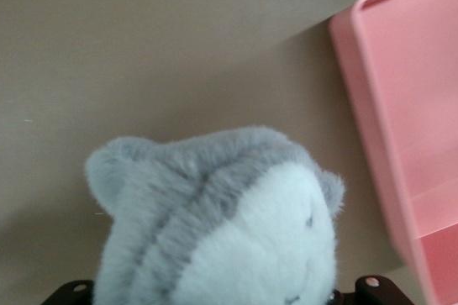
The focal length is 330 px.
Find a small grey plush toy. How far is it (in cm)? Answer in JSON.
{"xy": [218, 259], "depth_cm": 8.0}
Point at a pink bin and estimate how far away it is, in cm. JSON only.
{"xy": [432, 46], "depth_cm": 34.8}
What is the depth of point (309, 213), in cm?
9.1
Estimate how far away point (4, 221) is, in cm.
36.9
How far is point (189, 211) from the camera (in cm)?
8.3
